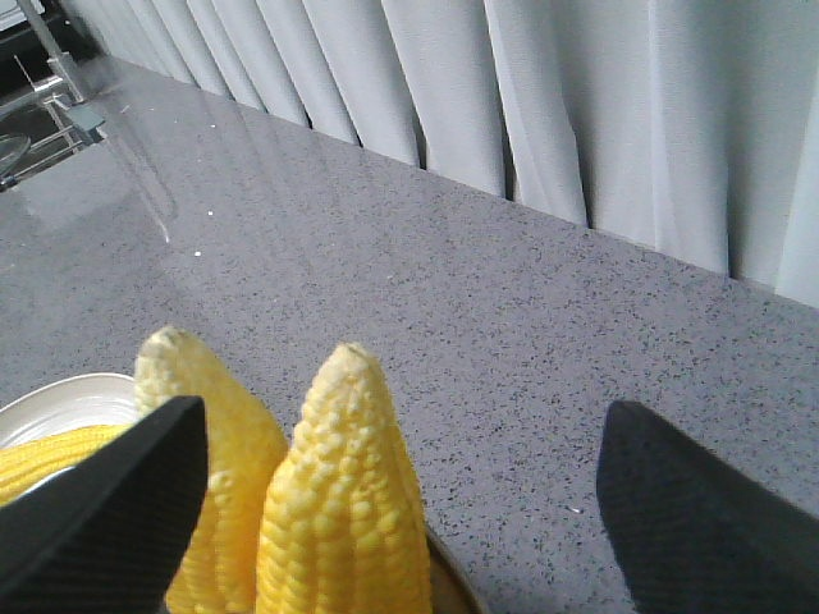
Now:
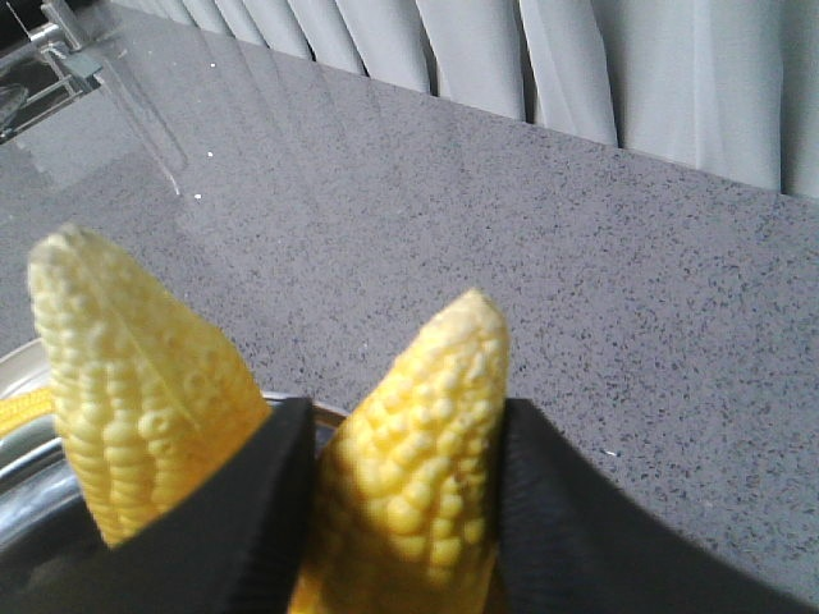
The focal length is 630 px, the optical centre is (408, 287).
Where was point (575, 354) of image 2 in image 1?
[545, 418]
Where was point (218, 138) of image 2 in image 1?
[217, 198]
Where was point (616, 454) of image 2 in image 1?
[579, 511]
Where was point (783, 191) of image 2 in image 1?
[731, 274]
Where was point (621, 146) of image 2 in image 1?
[590, 226]
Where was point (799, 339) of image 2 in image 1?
[740, 410]
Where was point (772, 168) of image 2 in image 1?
[721, 252]
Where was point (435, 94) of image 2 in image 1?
[424, 167]
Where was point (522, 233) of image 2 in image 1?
[501, 302]
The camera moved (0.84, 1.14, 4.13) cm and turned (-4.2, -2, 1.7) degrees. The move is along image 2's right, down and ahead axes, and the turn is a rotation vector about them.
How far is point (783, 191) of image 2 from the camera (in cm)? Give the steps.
In image 1: (731, 274)
Lens distortion: small
With the camera's turn undone = (731, 274) rotated by (4.2, 2, -1.7) degrees = (760, 217)
Parallax in y = 217 − 191 = 26 px
Pixels from centre = 217 − 287 = -70 px
Depth = (focal length × move down − pixels from centre × move ahead) / parallax = (630 × 1.14 − (-70) × 4.13) / 26 = (718.2 − (-289.1)) / 26 = 1007.3 / 26 = 38.7 cm
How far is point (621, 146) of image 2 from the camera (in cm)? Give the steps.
In image 1: (590, 226)
Lens distortion: small
With the camera's turn undone = (590, 226) rotated by (4.2, 2, -1.7) degrees = (613, 172)
Parallax in y = 172 − 146 = 26 px
Pixels from centre = 172 − 287 = -115 px
Depth = (focal length × move down − pixels from centre × move ahead) / parallax = (630 × 1.14 − (-115) × 4.13) / 26 = (718.2 − (-474.95)) / 26 = 1193.15 / 26 = 45.9 cm
